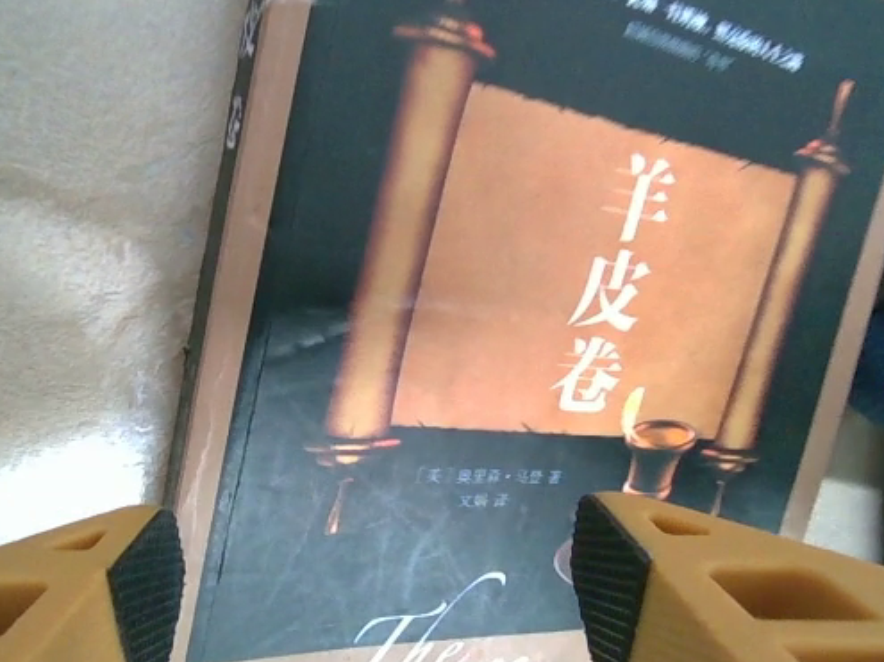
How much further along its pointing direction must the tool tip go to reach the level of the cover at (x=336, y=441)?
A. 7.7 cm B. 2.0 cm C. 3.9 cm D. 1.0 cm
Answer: B
